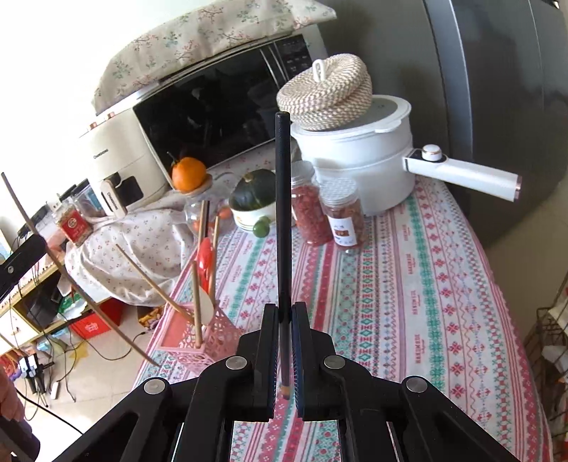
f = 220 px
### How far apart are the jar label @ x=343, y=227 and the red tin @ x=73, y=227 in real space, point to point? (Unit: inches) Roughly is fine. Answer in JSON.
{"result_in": 32}

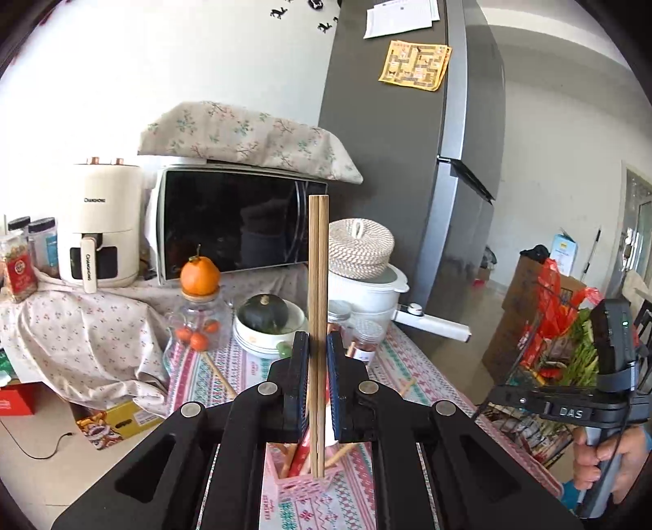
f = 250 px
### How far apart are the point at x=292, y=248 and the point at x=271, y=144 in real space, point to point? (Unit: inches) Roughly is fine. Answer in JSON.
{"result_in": 12}

